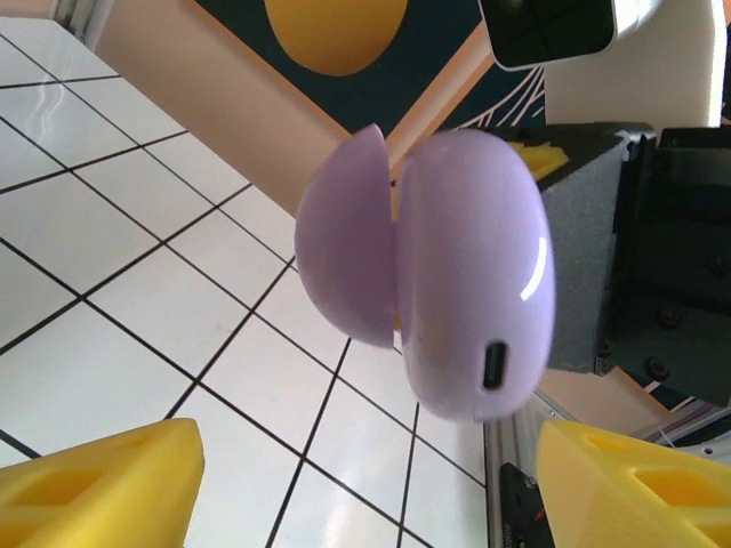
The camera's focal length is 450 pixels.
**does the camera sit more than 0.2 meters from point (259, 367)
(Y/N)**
Y.

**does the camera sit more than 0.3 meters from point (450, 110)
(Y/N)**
Y.

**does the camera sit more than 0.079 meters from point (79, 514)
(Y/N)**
N.

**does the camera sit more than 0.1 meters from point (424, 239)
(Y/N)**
N.

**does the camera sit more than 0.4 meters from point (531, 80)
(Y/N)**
Y.

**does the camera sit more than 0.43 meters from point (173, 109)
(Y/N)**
Y.

